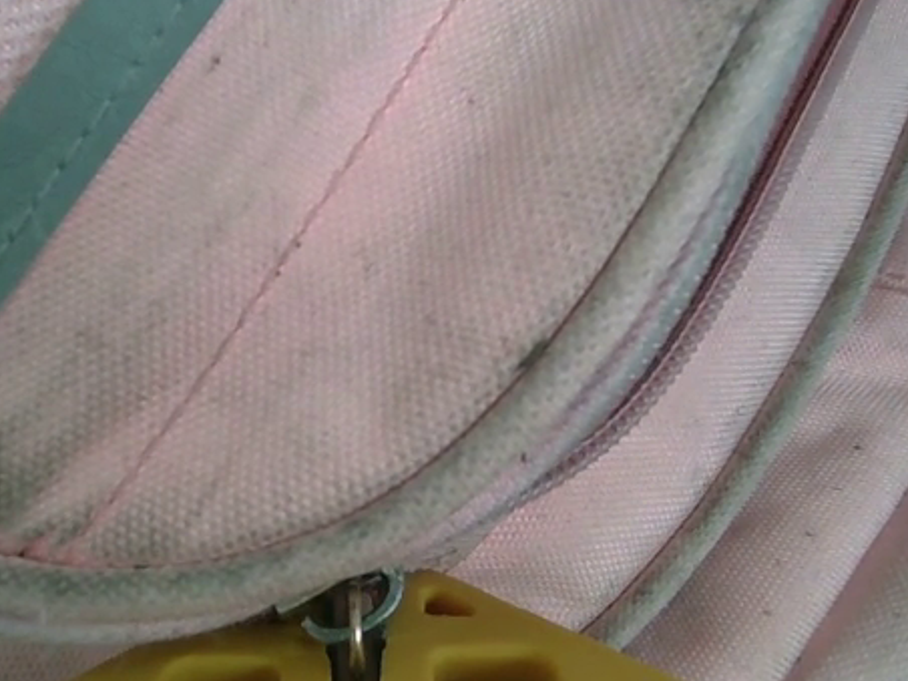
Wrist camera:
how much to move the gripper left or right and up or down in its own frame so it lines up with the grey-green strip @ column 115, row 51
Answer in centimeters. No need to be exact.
Left 2 centimeters, then up 6 centimeters
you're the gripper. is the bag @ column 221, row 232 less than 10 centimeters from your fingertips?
Yep
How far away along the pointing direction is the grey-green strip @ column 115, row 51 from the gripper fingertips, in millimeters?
7 millimeters
